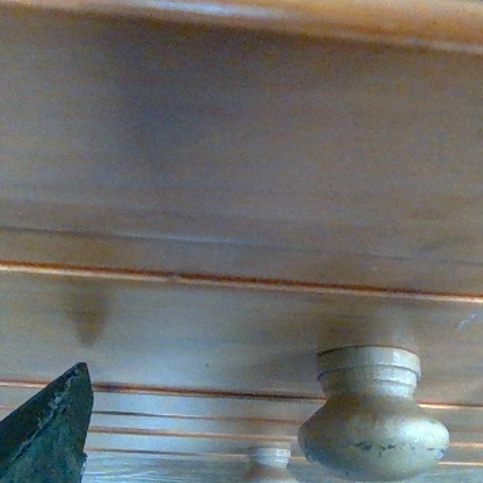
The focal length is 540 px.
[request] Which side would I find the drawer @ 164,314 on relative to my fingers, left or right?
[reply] left
